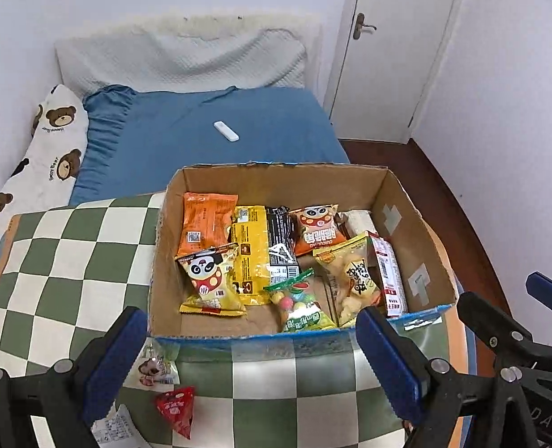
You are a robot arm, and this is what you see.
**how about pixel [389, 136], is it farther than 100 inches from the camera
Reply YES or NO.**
NO

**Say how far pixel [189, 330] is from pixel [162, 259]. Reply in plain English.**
roughly 3.9 inches

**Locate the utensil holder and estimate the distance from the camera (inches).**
This photo doesn't show any utensil holder.

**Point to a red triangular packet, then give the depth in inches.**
[176, 409], 9.6 inches

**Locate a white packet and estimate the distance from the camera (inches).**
[122, 436], 8.8 inches

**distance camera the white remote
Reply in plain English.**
About 45.2 inches from the camera.

